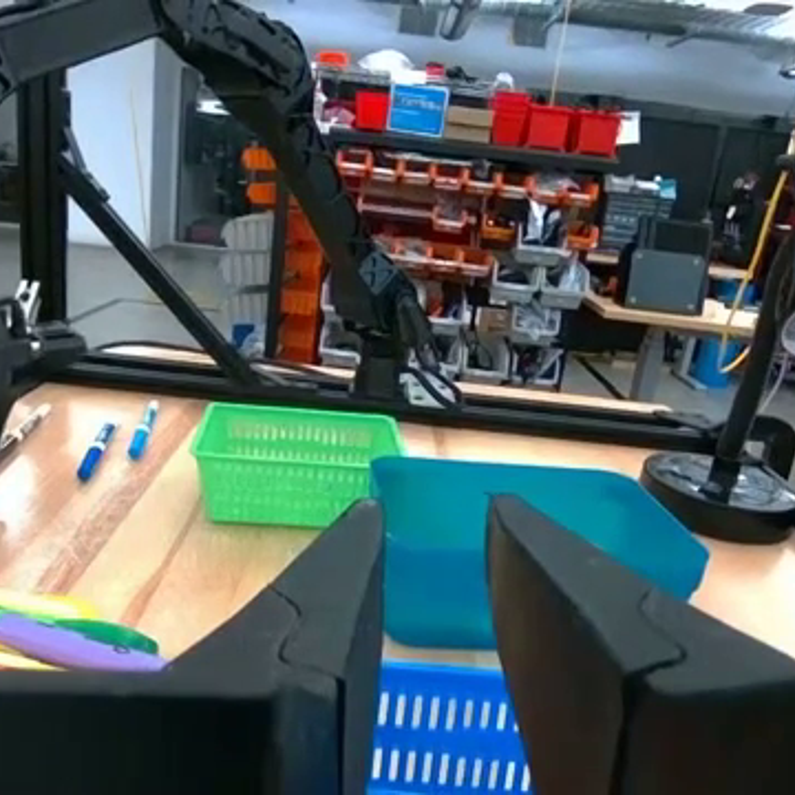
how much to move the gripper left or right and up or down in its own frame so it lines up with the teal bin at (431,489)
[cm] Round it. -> 4 centimeters right, then 17 centimeters down
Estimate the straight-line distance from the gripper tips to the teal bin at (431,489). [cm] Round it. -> approx 39 centimeters
